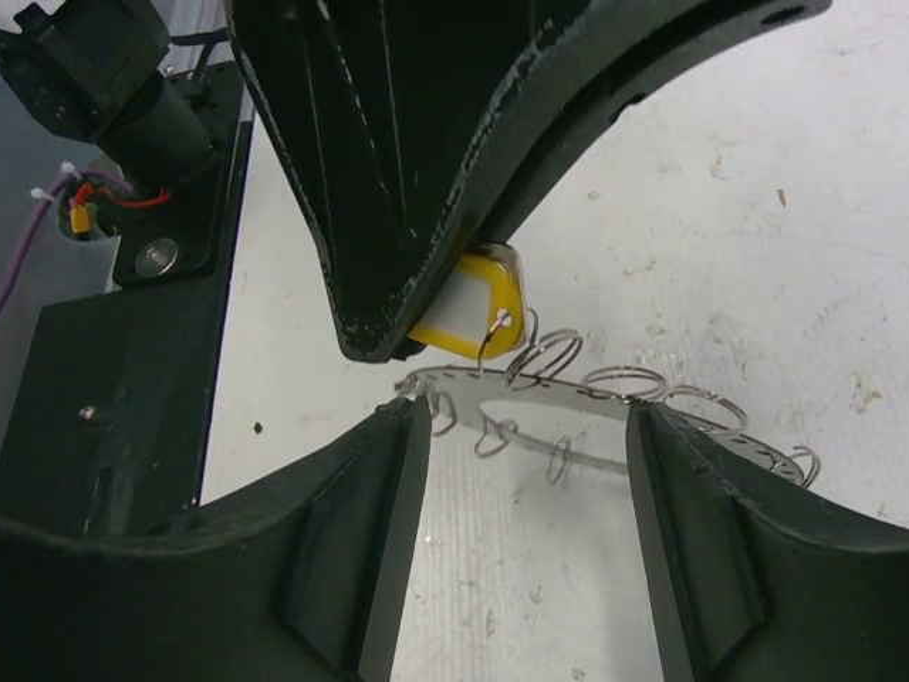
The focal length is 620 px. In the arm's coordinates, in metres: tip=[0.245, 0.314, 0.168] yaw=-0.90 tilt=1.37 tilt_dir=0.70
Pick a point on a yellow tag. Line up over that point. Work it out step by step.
Yellow tag: at (482, 299)
Spot straight below the gripper: (585, 539)
Gap right in the image: about -0.004 m
Gap up in the image: about 0.013 m
Image right, in the arm's axes = (cos(yaw), sin(yaw)) = (cos(-0.90), sin(-0.90)) = (0.622, -0.783)
Image up, in the arm's axes = (-sin(yaw), cos(yaw)) = (0.783, 0.622)
Move = gap right * image right + gap up * image up = -0.004 * (0.622, -0.783) + 0.013 * (0.783, 0.622) = (0.008, 0.011) m
New position = tip + move = (0.245, 0.314) + (0.008, 0.011) = (0.253, 0.325) m
Length of the move = sqrt(0.008^2 + 0.011^2) = 0.014 m
Lined up already (within 0.02 m)? 0.014 < 0.02, so yes
